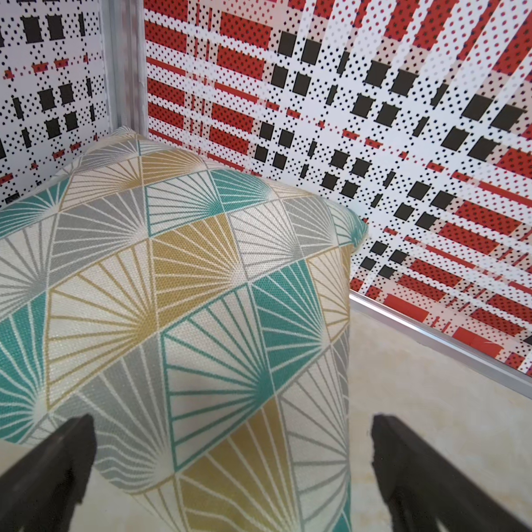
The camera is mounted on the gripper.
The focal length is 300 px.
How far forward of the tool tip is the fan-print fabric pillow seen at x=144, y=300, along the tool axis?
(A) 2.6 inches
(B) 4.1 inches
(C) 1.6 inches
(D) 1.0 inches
(B)
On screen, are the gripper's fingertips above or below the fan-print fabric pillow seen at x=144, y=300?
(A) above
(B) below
(B)
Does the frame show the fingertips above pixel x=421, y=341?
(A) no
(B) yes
(A)
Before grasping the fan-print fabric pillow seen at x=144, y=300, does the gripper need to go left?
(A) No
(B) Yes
(B)
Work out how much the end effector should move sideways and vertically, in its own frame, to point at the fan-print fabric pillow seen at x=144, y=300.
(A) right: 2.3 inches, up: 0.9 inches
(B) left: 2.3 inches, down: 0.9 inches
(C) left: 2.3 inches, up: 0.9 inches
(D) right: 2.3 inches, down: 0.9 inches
(B)
